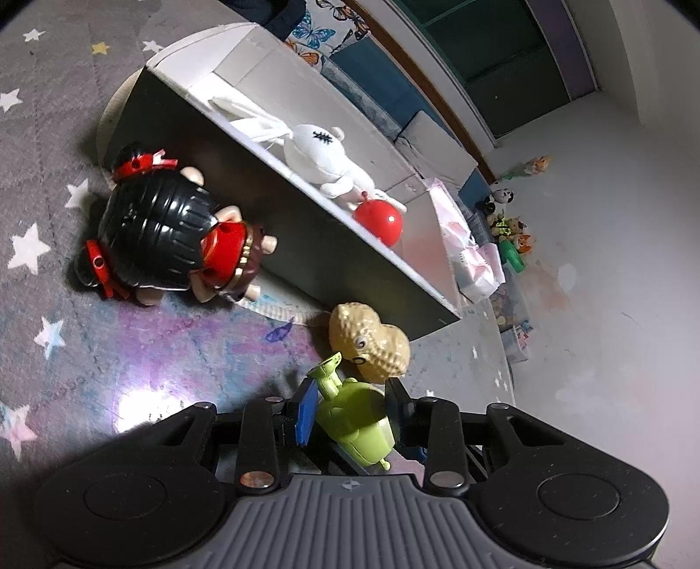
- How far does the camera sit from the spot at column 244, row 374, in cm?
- 17.0 cm.
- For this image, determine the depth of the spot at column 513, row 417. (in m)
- 0.085 m.
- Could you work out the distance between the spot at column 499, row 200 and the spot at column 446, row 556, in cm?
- 275.4 cm.
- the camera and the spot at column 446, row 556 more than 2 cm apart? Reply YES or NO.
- YES.
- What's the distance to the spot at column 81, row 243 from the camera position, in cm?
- 11.6 cm.
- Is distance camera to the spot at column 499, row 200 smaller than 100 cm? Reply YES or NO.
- NO.
